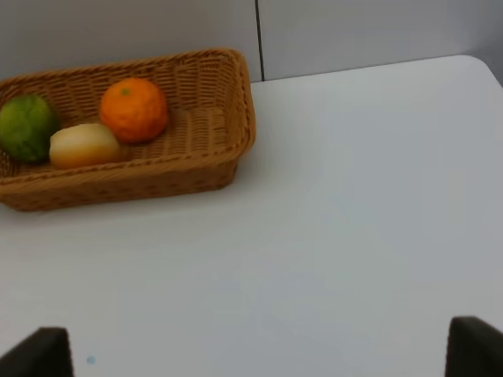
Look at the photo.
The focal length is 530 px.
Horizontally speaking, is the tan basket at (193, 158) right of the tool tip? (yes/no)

no

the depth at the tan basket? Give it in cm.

48.5cm

